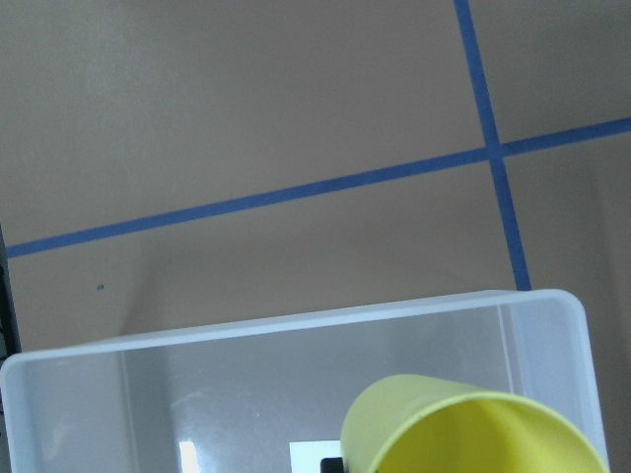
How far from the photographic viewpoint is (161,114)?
0.365 metres

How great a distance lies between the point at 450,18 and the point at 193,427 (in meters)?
0.364

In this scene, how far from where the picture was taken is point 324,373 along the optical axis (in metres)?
0.342

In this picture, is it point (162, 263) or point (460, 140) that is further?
point (162, 263)

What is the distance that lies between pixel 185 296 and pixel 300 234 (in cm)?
10.3

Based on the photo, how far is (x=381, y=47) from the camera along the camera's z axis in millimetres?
343

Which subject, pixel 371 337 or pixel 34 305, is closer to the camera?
pixel 371 337

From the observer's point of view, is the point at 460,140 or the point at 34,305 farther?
the point at 34,305

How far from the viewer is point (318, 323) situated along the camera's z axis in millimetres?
244

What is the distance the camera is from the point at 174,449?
1.167 ft

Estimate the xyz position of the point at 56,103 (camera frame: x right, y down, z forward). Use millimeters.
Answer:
(-214, -112, 377)

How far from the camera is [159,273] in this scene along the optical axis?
36.2cm

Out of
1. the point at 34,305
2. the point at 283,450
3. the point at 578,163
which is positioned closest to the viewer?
the point at 578,163

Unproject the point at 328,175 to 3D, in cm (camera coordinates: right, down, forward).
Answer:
(1.0, -4.8, 34.6)

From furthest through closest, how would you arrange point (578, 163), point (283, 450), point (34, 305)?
point (34, 305), point (283, 450), point (578, 163)

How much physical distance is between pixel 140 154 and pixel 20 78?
127 mm

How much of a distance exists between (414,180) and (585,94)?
0.133 meters

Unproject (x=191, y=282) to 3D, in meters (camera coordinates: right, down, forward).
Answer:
(-0.097, 0.034, 0.359)

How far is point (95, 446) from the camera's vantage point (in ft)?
1.109

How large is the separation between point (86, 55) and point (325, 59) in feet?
0.649

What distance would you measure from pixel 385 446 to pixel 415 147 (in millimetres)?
237

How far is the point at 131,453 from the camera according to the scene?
360 millimetres

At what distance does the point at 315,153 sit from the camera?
1.142 ft
